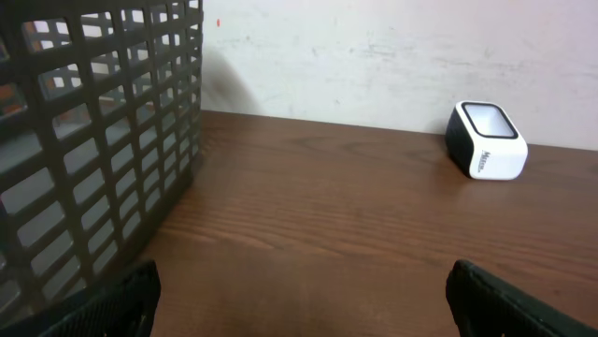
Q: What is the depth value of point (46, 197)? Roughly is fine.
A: 0.16 metres
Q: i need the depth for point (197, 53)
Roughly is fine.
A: 0.33 metres
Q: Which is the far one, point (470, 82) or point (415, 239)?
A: Point (470, 82)
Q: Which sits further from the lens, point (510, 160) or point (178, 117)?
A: Point (510, 160)
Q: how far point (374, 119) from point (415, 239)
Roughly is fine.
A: 0.32 metres
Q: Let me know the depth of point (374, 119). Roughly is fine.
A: 0.61 metres
